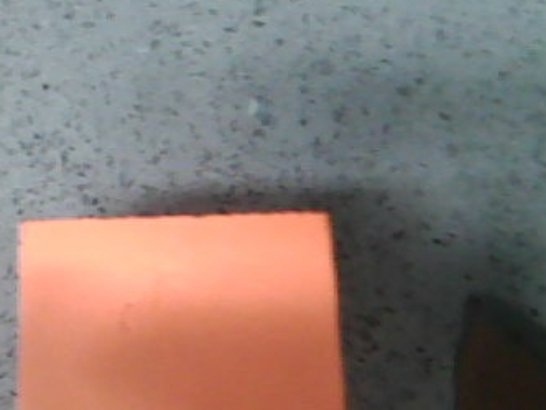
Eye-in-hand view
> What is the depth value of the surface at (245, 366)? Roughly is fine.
The surface at (245, 366) sits about 15 centimeters away.
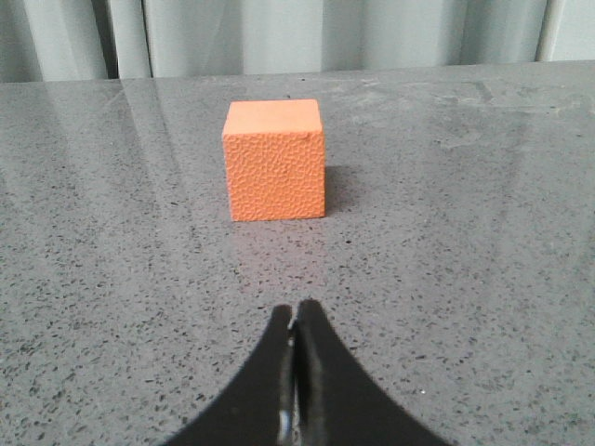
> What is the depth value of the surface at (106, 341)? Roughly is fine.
The surface at (106, 341) sits about 20 centimeters away.
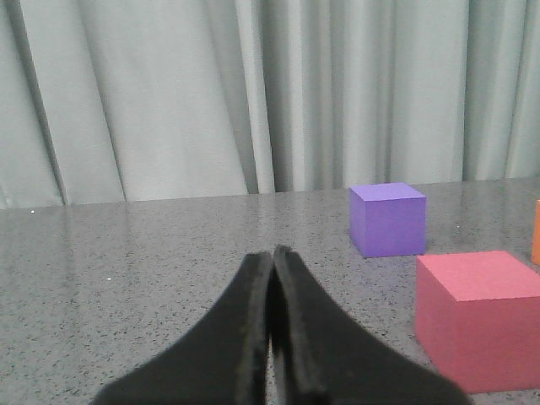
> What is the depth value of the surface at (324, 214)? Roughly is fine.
The surface at (324, 214) sits about 55 centimeters away.
